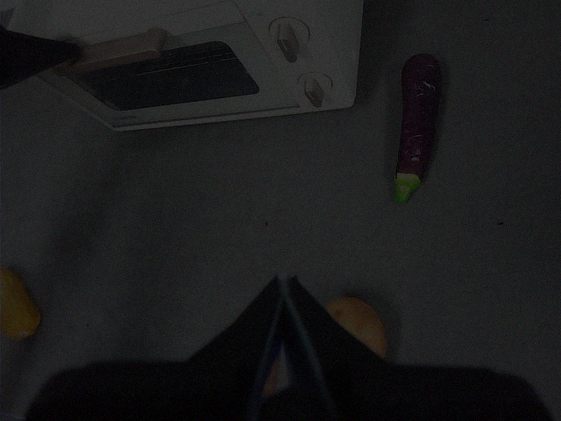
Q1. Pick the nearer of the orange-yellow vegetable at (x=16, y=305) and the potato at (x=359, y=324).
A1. the potato

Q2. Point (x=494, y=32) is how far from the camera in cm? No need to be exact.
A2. 45 cm

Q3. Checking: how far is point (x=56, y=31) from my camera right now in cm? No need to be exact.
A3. 40 cm

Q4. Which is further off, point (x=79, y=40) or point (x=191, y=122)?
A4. point (x=191, y=122)

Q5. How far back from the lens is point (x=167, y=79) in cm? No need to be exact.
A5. 46 cm

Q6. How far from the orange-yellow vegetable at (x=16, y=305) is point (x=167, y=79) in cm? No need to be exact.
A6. 37 cm

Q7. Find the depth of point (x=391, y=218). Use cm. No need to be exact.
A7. 43 cm

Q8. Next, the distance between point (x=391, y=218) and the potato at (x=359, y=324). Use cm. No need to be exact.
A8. 13 cm

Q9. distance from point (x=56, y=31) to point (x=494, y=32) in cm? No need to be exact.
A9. 47 cm

